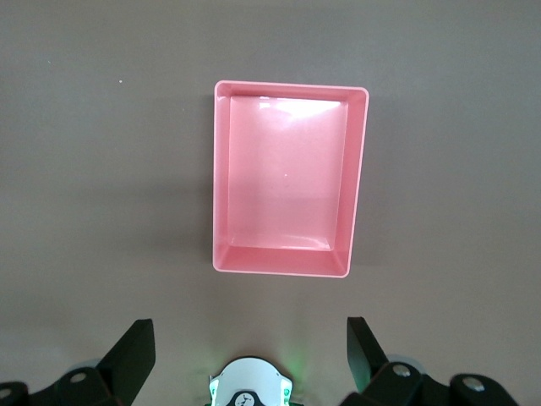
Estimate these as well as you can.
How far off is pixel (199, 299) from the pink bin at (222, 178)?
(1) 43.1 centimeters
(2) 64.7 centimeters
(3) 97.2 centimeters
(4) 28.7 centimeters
(4)
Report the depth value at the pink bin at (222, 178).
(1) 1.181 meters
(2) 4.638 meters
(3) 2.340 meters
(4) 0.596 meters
(4)
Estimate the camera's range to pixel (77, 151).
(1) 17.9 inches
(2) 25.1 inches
(2)
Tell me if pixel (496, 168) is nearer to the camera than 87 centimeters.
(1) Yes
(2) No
(1)
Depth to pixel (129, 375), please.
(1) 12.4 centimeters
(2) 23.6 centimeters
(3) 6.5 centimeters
(1)
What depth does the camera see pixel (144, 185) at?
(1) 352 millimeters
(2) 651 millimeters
(2)
